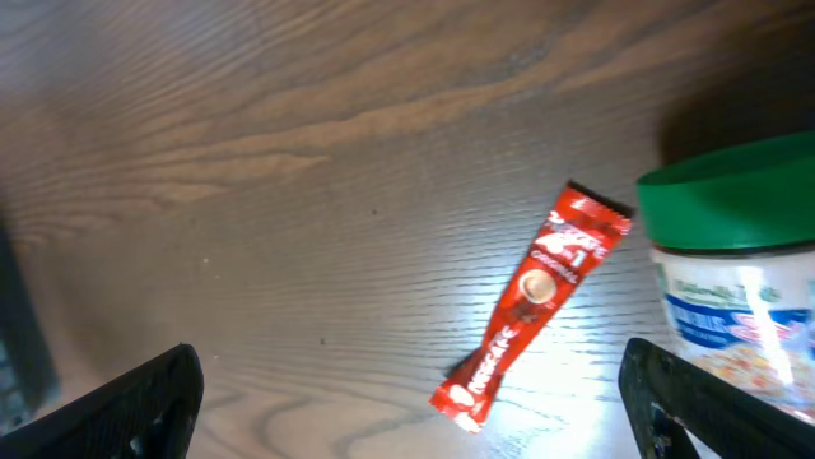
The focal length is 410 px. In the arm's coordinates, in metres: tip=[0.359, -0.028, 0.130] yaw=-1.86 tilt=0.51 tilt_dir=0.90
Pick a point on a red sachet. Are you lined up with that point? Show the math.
Red sachet: pixel (583, 228)
Going straight down, the gripper lands at: (529, 237)
Error right in the image ≈ 0.027 m
Error up in the image ≈ 0.009 m
Image right, in the arm's axes = (cos(yaw), sin(yaw)) = (cos(-1.86), sin(-1.86)) = (-0.285, -0.958)
Image up, in the arm's axes = (-sin(yaw), cos(yaw)) = (0.958, -0.285)
Move = error right * image right + error up * image up = 0.027 * (-0.285, -0.958) + 0.009 * (0.958, -0.285) = (0.001, -0.028) m
Goal = tip + move = (0.359, -0.028) + (0.001, -0.028) = (0.360, -0.056) m
Distance to move = sqrt(0.001^2 + (-0.028)^2) = 0.028 m
Lined up (within 0.02 m)? 0.028 >= 0.02, so no
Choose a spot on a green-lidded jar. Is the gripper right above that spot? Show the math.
Green-lidded jar: pixel (726, 202)
Going straight down, the gripper lands at: (529, 237)
Error right in the image ≈ 0.068 m
Error up in the image ≈ 0.035 m
Image right, in the arm's axes = (cos(yaw), sin(yaw)) = (cos(-1.86), sin(-1.86)) = (-0.285, -0.958)
Image up, in the arm's axes = (-sin(yaw), cos(yaw)) = (0.958, -0.285)
Move = error right * image right + error up * image up = 0.068 * (-0.285, -0.958) + 0.035 * (0.958, -0.285) = (0.014, -0.075) m
Goal = tip + move = (0.359, -0.028) + (0.014, -0.075) = (0.373, -0.103) m
Distance to move = sqrt(0.014^2 + (-0.075)^2) = 0.076 m
Lined up (within 0.02 m)? 0.076 >= 0.02, so no
